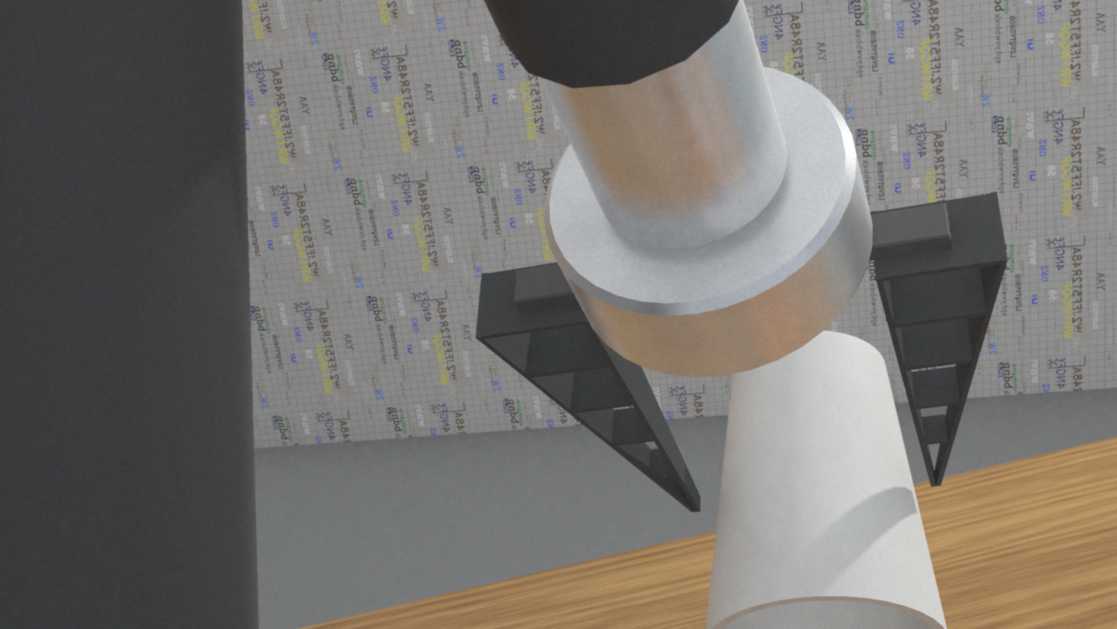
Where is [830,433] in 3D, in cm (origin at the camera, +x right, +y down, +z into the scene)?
(8.4, 3.7, 46.2)

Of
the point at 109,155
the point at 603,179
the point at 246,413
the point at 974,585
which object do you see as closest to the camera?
the point at 109,155

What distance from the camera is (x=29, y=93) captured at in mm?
205

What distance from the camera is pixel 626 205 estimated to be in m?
0.332

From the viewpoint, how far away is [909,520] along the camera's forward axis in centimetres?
45.4

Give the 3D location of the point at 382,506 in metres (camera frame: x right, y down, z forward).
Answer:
(-0.356, 0.388, 3.020)

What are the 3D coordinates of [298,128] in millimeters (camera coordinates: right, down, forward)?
(-538, -386, 3090)

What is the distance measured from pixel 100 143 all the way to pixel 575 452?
295.3 cm

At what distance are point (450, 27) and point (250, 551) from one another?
9.220 ft

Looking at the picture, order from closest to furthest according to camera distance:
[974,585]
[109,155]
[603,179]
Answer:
1. [109,155]
2. [603,179]
3. [974,585]

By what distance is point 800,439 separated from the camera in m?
0.462

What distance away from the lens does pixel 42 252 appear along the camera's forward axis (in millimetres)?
209

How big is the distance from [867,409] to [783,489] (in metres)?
0.043

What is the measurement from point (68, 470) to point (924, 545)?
30.5cm

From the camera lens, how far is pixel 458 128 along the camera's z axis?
10.018ft

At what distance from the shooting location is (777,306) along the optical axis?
337mm

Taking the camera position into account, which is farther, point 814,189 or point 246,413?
point 814,189

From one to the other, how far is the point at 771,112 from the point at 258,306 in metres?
2.997

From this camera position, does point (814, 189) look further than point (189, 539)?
Yes

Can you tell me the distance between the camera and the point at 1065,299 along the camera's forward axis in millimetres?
3048

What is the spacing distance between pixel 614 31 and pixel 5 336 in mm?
126

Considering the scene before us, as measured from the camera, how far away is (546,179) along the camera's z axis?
10.083 feet

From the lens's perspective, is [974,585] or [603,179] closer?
[603,179]
